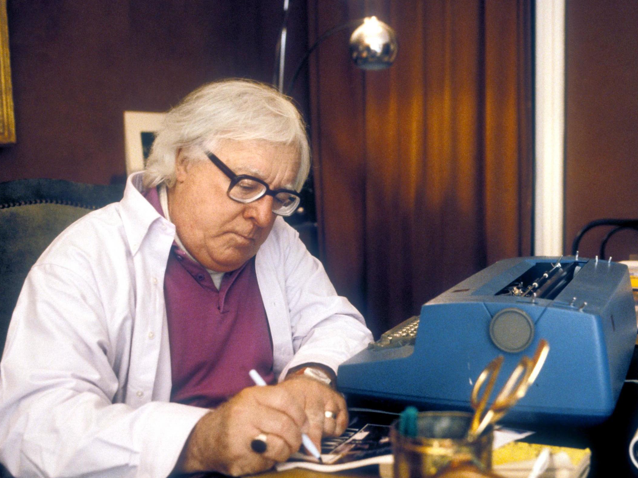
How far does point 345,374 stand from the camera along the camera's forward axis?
96cm

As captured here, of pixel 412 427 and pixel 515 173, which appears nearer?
pixel 412 427

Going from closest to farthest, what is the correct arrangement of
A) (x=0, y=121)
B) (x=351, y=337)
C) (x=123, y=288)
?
1. (x=123, y=288)
2. (x=351, y=337)
3. (x=0, y=121)

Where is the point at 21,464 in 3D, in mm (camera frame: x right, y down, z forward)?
(-419, 318, 835)

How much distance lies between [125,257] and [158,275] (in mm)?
77

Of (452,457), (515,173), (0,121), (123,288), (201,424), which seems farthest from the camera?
(515,173)

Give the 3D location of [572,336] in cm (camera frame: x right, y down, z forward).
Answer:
(34, 13, 79)

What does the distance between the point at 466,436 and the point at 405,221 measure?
2.58 meters

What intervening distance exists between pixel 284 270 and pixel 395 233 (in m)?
1.71

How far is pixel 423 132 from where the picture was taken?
303 cm

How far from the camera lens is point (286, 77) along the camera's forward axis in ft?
11.3

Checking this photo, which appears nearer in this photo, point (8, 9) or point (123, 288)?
point (123, 288)

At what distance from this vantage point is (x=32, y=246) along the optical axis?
122 centimetres

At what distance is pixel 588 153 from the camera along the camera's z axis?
2.90m

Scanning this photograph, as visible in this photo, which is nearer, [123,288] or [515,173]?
[123,288]

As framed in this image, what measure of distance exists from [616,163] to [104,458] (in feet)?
9.02

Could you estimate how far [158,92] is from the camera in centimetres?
261

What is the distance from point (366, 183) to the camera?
10.5 feet

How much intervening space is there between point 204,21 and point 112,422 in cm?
250

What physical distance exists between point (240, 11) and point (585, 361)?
2903 mm

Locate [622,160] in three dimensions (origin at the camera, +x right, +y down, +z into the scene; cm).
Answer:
(145, -38, 282)

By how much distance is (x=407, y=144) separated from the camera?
3061 mm

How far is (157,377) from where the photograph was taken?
116 cm
